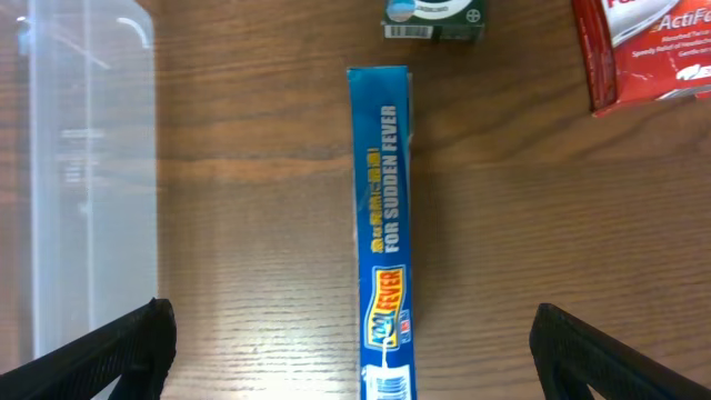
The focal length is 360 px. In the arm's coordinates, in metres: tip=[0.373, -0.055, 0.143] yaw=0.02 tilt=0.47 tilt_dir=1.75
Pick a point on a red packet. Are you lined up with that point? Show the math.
Red packet: pixel (650, 50)
Going straight down, the gripper lands at: (362, 289)
Offset right in the image ≈ 0.157 m
Offset up in the image ≈ 0.123 m
Image right, in the arm's axes = (cos(yaw), sin(yaw)) = (cos(0.02), sin(0.02)) = (1.000, 0.020)
Image up, in the arm's axes = (-sin(yaw), cos(yaw)) = (-0.020, 1.000)
Move = offset right · image right + offset up · image up = 0.157 · (1.000, 0.020) + 0.123 · (-0.020, 1.000) = (0.155, 0.126) m
Target = tip + move = (0.373, -0.055) + (0.155, 0.126) = (0.528, 0.071) m
Length of the move = √(0.155² + 0.126²) = 0.200 m
Lined up (within 0.02 m)? 0.200 ≥ 0.02, so no
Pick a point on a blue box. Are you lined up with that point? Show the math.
Blue box: pixel (383, 222)
Going straight down, the gripper lands at: (362, 289)
Offset right in the image ≈ 0.009 m
Offset up in the image ≈ 0.027 m
Image right, in the arm's axes = (cos(yaw), sin(yaw)) = (cos(0.02), sin(0.02)) = (1.000, 0.020)
Image up, in the arm's axes = (-sin(yaw), cos(yaw)) = (-0.020, 1.000)
Move = offset right · image right + offset up · image up = 0.009 · (1.000, 0.020) + 0.027 · (-0.020, 1.000) = (0.008, 0.027) m
Target = tip + move = (0.373, -0.055) + (0.008, 0.027) = (0.381, -0.028) m
Length of the move = √(0.008² + 0.027²) = 0.028 m
Lined up (within 0.02 m)? 0.028 ≥ 0.02, so no
